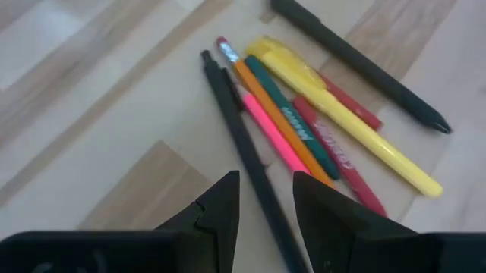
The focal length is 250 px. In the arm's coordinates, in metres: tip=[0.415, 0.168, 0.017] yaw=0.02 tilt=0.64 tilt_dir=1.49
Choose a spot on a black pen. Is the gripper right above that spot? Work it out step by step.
Black pen: at (243, 144)
Going straight down, the gripper lands at: (260, 185)
Offset right in the picture ≈ -0.010 m
Offset up in the picture ≈ 0.021 m
Picture right, in the arm's axes = (cos(yaw), sin(yaw)) = (cos(0.02), sin(0.02)) = (1.000, 0.020)
Picture up, in the arm's axes = (-sin(yaw), cos(yaw)) = (-0.020, 1.000)
Move = offset right × picture right + offset up × picture up = -0.010 × (1.000, 0.020) + 0.021 × (-0.020, 1.000) = (-0.010, 0.021) m
Target = tip + move = (0.415, 0.168) + (-0.010, 0.021) = (0.405, 0.189) m
Distance to move = √((-0.010)² + 0.021²) = 0.023 m
Lined up (within 0.02 m)? 0.023 ≥ 0.02, so no
